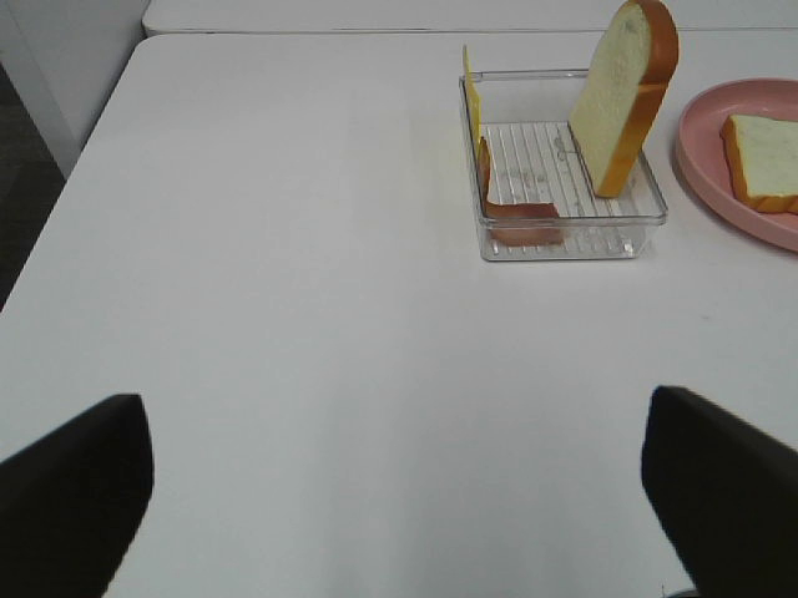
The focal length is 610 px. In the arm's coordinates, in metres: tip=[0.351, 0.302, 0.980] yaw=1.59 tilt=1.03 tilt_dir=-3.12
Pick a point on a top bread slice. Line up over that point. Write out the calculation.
Top bread slice: at (632, 65)
Going straight down, the gripper lands: below the picture
Error right in the picture ≈ 0.176 m
Error up in the picture ≈ 0.349 m
Picture right, in the arm's axes = (cos(yaw), sin(yaw)) = (cos(1.59), sin(1.59)) = (-0.019, 1.000)
Picture up, in the arm's axes = (-sin(yaw), cos(yaw)) = (-1.000, -0.019)
Move = error right × picture right + error up × picture up = 0.176 × (-0.019, 1.000) + 0.349 × (-1.000, -0.019) = (-0.352, 0.169) m
New position = tip + move = (0.351, 0.302) + (-0.352, 0.169) = (-0.001, 0.471) m
Length of the move = √((-0.352)² + 0.169²) = 0.390 m
Lined up to begin with (within 0.02 m)? 0.390 ≥ 0.02, so no
